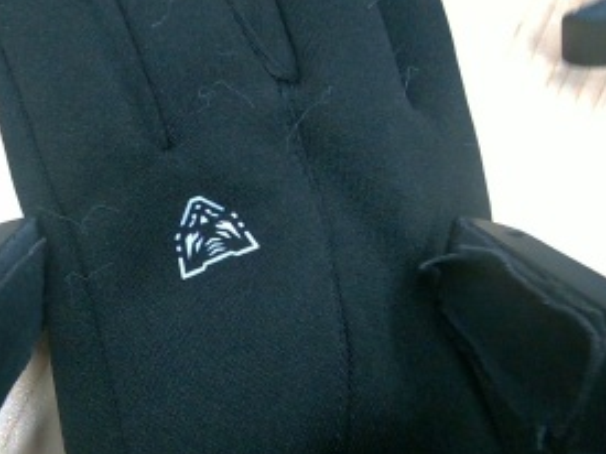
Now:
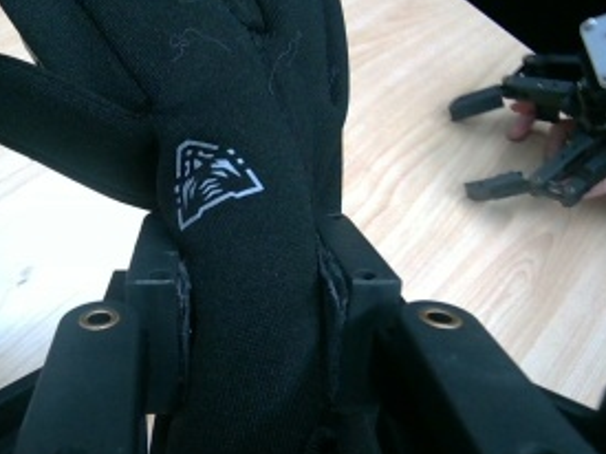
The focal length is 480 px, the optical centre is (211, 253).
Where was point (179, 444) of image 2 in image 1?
moved
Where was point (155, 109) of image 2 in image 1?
moved
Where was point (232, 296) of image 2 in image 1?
moved
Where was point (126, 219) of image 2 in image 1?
out of view
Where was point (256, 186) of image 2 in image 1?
moved
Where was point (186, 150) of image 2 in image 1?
moved
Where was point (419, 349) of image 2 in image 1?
on the gripper
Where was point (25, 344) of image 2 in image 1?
out of view
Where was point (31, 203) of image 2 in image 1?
out of view
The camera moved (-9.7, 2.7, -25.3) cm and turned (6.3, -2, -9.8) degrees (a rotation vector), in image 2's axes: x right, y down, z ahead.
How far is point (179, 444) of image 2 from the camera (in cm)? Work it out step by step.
Same point in image 1: it moved, so can't triangulate
Estimated depth: about 9.0 cm
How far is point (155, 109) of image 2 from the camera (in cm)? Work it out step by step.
Same point in image 1: it moved, so can't triangulate
Estimated depth: about 10.5 cm
